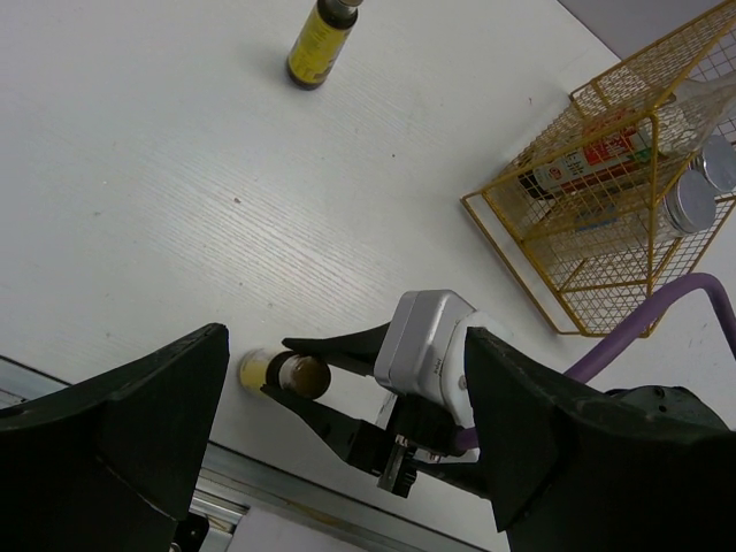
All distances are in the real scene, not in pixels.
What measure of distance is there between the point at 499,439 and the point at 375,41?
0.508 m

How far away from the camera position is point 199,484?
1.321ft

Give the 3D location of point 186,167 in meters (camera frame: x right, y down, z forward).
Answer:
(-0.161, -0.106, 0.420)

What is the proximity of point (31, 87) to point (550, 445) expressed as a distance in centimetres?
47.4

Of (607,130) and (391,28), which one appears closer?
(607,130)

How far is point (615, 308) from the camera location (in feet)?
1.986

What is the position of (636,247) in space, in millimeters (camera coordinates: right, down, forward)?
(257, -30, 414)

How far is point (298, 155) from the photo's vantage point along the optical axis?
462 millimetres

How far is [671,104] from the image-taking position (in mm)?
375

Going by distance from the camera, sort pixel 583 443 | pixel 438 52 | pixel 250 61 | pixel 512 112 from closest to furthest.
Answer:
pixel 583 443 → pixel 250 61 → pixel 438 52 → pixel 512 112

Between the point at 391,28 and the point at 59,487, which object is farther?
the point at 391,28

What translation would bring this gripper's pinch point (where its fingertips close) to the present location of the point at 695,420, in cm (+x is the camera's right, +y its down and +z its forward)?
(13.5, 3.7, 2.3)

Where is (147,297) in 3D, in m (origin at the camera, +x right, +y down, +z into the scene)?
(-0.187, 0.015, 0.397)

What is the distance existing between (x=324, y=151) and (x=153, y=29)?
195 millimetres

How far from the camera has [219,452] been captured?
1.351 ft

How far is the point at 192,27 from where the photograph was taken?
434 mm

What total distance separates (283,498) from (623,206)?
415mm

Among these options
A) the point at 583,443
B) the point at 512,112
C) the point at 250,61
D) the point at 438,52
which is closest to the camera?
the point at 583,443

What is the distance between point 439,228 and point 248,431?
29.7cm

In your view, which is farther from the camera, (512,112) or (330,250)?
(512,112)

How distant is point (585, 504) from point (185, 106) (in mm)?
455

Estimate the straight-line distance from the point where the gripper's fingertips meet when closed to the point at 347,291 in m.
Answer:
0.319

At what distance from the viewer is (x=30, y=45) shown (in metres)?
0.382

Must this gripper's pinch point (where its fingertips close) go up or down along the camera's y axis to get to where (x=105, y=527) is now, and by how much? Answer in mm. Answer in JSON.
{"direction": "down", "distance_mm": 28}

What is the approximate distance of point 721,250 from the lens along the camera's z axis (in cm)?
71.3

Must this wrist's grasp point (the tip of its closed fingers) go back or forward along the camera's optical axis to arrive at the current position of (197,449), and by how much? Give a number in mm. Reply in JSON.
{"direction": "back", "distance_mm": 26}

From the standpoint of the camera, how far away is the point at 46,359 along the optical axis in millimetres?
365
